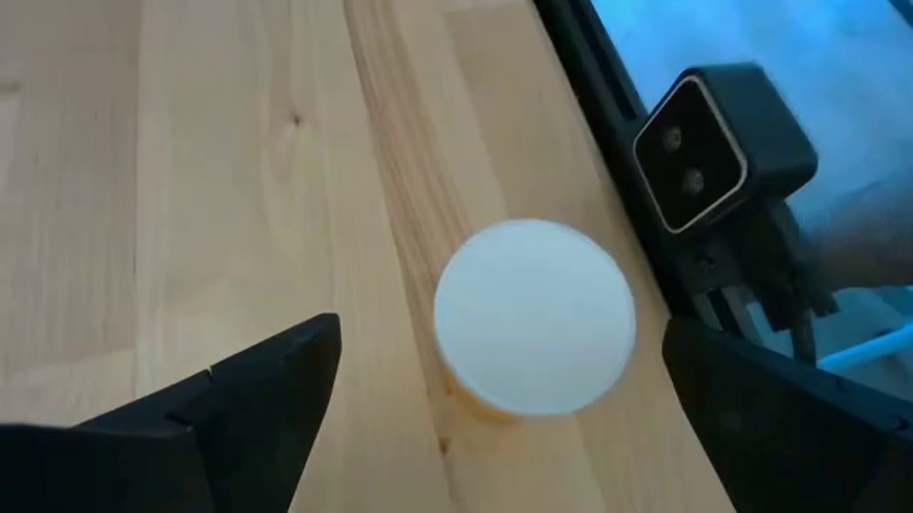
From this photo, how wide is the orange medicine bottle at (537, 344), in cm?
4.8 centimetres.
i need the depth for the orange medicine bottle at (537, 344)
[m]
0.107 metres.
